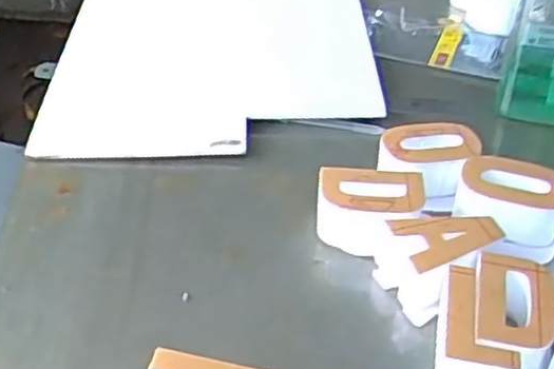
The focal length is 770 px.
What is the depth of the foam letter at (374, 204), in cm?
62.0
